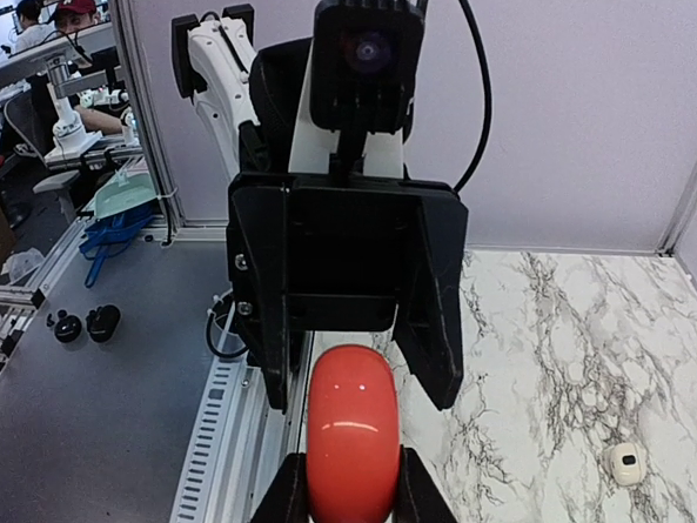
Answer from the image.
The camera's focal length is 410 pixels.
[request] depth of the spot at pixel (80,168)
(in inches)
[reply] Depth: 40.3 in.
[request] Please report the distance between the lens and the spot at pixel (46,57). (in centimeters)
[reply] About 55.2 cm.
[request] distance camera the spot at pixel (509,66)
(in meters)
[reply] That's 0.523 m.
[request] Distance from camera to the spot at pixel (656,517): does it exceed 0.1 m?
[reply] yes
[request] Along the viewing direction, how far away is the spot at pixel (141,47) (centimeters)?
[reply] 51.6 cm from the camera.
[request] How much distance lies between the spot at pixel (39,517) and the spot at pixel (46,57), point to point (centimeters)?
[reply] My estimate is 76.1 cm.
